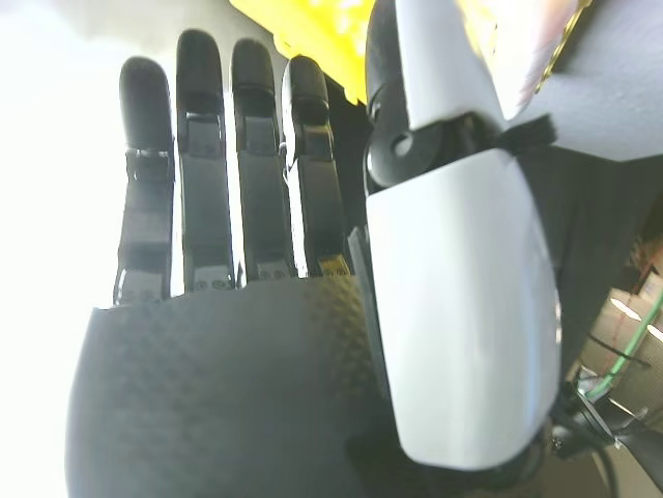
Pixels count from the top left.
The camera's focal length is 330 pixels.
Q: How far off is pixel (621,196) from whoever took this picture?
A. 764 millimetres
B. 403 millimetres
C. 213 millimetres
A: A. 764 millimetres
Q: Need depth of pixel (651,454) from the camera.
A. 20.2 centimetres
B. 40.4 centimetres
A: B. 40.4 centimetres
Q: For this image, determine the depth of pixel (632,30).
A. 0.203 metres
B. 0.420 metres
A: A. 0.203 metres
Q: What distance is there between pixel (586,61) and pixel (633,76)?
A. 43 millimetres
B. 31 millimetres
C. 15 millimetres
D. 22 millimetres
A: A. 43 millimetres
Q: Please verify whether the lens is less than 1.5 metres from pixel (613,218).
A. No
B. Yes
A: B. Yes
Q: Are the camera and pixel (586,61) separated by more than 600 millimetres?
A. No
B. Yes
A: A. No
